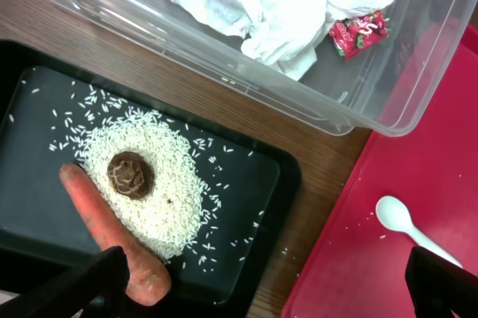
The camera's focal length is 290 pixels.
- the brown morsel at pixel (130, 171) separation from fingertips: 191 millimeters
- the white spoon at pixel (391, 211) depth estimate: 327 millimeters
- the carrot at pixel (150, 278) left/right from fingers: left 104 millimeters
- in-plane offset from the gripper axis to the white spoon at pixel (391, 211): right 140 millimeters and down 125 millimeters
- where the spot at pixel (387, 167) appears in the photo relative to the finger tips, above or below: above
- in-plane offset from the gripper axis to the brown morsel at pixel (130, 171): left 118 millimeters and down 44 millimeters
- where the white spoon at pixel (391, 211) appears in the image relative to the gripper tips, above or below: above
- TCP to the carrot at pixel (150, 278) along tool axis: 108 millimeters
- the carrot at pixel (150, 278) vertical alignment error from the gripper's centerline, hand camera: down 132 millimeters
